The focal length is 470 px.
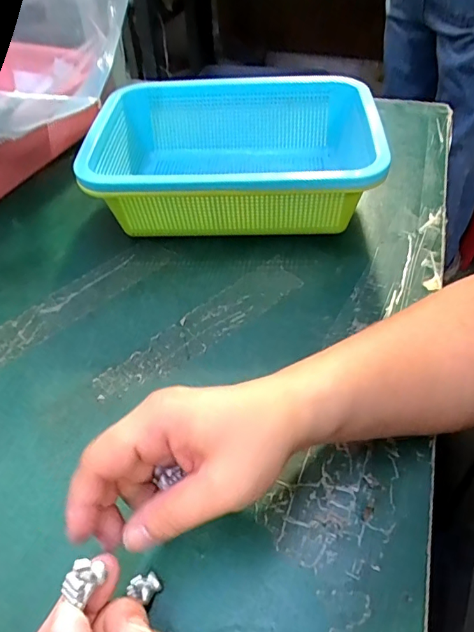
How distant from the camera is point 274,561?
0.862ft

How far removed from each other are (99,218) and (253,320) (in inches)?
8.44

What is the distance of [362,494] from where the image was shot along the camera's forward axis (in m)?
0.282

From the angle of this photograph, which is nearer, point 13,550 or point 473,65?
point 13,550

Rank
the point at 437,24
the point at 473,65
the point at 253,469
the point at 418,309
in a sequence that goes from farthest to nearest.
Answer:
the point at 473,65
the point at 437,24
the point at 418,309
the point at 253,469

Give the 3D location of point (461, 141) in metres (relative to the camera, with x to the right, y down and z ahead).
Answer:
(0.567, -0.441, 1.188)

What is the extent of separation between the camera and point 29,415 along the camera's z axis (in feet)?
1.100

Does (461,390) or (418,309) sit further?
(418,309)

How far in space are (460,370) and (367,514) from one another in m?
0.099

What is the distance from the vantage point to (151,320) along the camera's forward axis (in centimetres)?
38.9

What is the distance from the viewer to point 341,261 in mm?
428

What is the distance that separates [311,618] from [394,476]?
95 millimetres

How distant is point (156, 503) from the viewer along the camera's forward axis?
0.726 feet

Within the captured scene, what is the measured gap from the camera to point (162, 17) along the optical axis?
65.07 inches

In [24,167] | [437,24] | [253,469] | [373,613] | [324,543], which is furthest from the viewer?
[437,24]

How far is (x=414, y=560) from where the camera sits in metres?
0.259

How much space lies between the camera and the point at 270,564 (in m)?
0.262

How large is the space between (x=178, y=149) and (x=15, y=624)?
0.449 metres

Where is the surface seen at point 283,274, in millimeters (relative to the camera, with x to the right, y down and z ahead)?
(41, -37, 421)

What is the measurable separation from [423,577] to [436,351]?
123 millimetres

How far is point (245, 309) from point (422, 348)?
157 millimetres

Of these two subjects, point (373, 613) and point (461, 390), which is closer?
point (373, 613)

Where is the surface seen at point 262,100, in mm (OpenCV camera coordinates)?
(27, -228, 498)
